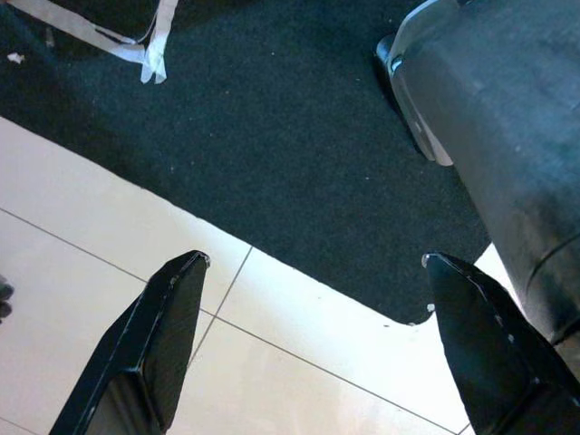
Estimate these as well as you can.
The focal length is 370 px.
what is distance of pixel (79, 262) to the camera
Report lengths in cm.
Looks like 71.8 cm.

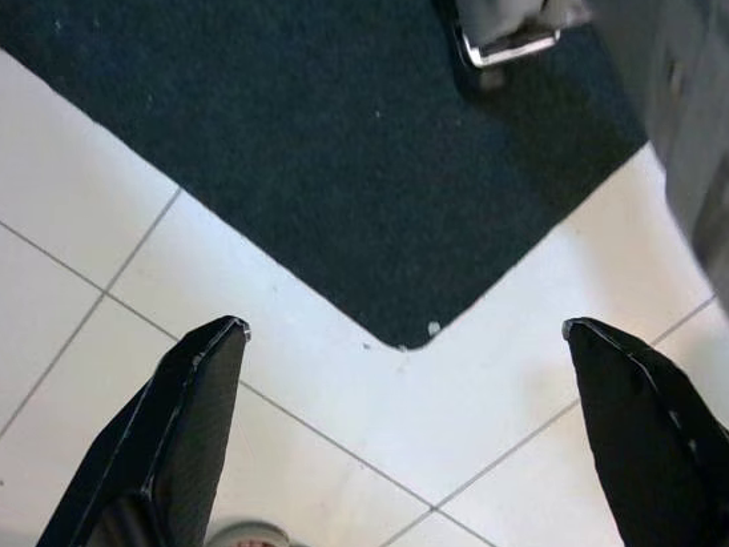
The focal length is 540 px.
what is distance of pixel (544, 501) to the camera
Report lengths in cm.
Looks like 90.6 cm.

